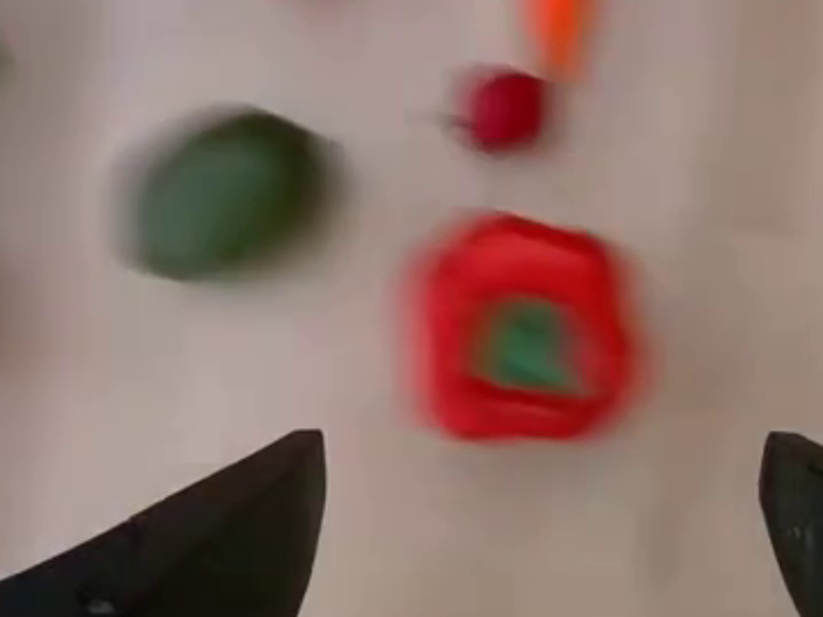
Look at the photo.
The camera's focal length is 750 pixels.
If the red pepper seen at 519,283 tows the green avocado-like fruit seen at 230,198 behind it, which way is the pair heading in the image, right or left? Return JSON.
Answer:
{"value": "right"}
If you were aiming the camera, would you swing it right or left to put the green avocado-like fruit seen at 230,198 dead centre? Return JSON.
Answer:
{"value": "left"}
